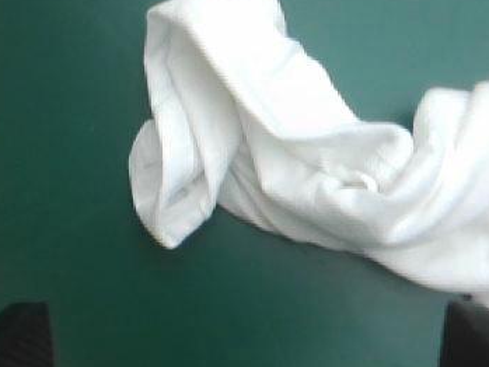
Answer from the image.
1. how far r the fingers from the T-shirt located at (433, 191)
15.9 cm.
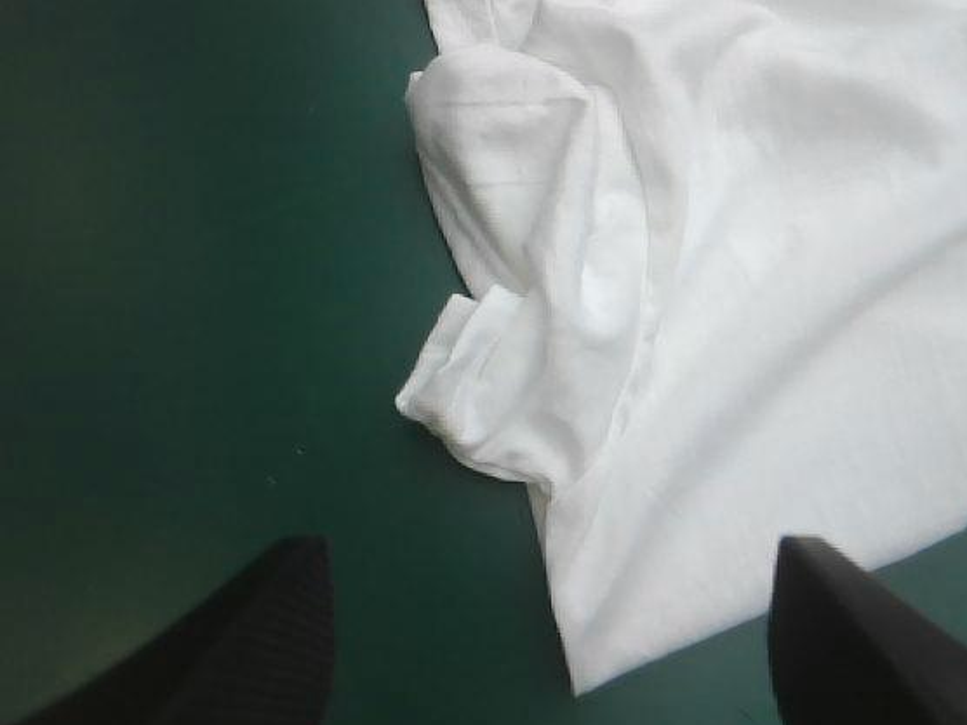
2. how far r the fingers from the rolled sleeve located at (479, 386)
16.7 cm.
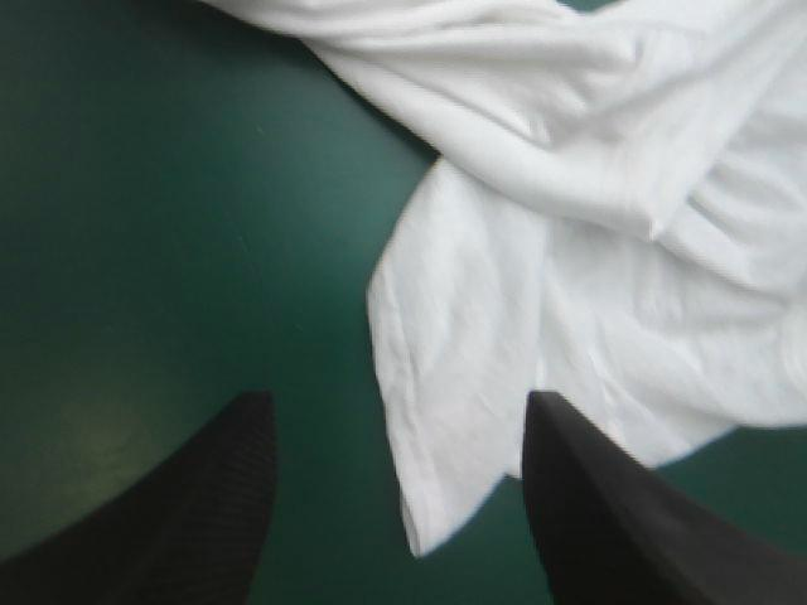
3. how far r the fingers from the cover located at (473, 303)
18.8 cm.
